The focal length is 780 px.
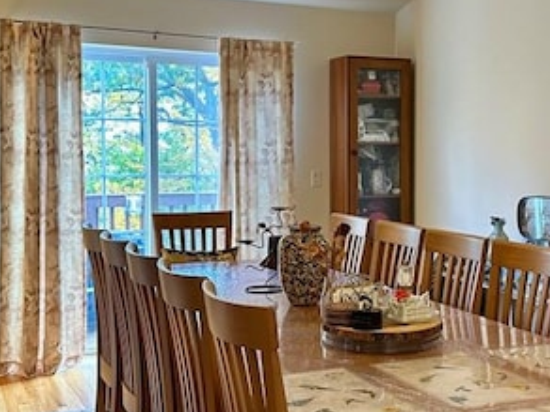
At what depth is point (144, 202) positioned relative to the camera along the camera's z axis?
5177 millimetres

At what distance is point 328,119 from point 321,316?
10.7 ft

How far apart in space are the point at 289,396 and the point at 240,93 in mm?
3629

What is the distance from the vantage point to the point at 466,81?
490cm

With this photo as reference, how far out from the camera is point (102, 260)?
122 inches

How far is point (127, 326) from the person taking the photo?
2838 mm

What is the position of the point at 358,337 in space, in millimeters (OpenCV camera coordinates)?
(231, 359, 2133)

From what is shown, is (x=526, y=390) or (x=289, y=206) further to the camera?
(x=289, y=206)

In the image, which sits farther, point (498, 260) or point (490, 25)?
point (490, 25)

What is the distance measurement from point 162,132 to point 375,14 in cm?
180

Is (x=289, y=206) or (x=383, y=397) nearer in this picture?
(x=383, y=397)

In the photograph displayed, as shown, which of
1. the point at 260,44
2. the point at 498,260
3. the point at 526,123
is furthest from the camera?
the point at 260,44

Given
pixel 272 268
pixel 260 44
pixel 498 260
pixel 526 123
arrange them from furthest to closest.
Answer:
pixel 260 44 > pixel 526 123 > pixel 272 268 > pixel 498 260

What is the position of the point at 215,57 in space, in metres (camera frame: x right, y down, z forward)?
(-0.38, -0.99, 5.27)

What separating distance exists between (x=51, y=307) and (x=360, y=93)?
2.39 metres

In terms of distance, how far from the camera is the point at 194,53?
5.21 metres

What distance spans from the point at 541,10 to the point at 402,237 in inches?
71.5

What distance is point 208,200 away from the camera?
208 inches

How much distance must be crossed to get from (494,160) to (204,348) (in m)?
3.21

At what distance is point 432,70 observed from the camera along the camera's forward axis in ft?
17.4

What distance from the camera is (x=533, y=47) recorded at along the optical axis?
4.26m

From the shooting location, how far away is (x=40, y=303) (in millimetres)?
4812

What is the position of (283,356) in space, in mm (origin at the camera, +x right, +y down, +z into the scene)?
(27, 402, 2118)
